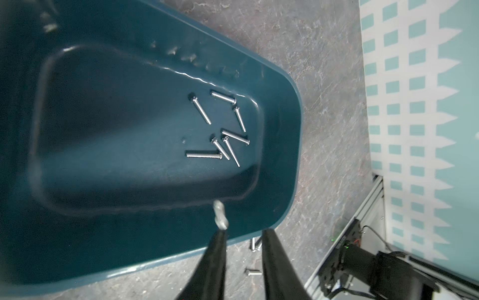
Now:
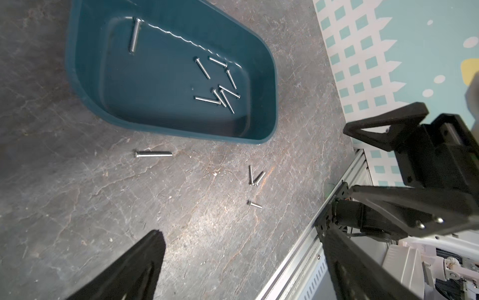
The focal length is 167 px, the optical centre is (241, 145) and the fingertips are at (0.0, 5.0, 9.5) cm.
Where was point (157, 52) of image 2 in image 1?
[133, 94]
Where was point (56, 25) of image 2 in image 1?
out of view
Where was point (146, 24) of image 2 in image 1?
[114, 53]
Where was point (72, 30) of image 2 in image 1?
out of view
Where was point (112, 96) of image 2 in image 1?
[53, 173]
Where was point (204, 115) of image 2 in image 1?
[199, 176]
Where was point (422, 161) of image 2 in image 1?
out of view
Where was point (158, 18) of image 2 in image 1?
[134, 44]
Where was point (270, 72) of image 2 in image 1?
[296, 119]
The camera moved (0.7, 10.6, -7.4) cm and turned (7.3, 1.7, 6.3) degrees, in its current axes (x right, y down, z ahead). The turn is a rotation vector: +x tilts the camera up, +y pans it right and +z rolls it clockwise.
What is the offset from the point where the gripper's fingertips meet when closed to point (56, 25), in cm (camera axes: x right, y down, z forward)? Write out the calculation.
In image 1: out of view, so can't triangulate
Estimated depth: about 17.3 cm
Right of the camera: about -19.3 cm
Down from the camera: about -11.6 cm
From the fingertips = (right, down, depth) - fingertips = (-19.3, -11.6, 17.3) - (0.0, 5.0, 9.5) = (-19.3, -16.6, 7.8) cm
If I closed now, would that point be between the fingertips? no
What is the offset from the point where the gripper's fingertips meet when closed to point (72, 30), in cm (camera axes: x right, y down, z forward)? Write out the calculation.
In image 1: out of view, so can't triangulate
Estimated depth: about 13.1 cm
Right of the camera: about -13.3 cm
Down from the camera: about -8.4 cm
From the fingertips = (right, down, depth) - fingertips = (-13.3, -8.4, 13.1) - (0.0, 5.0, 9.5) = (-13.3, -13.4, 3.6) cm
If I closed now, would that point be between the fingertips? no
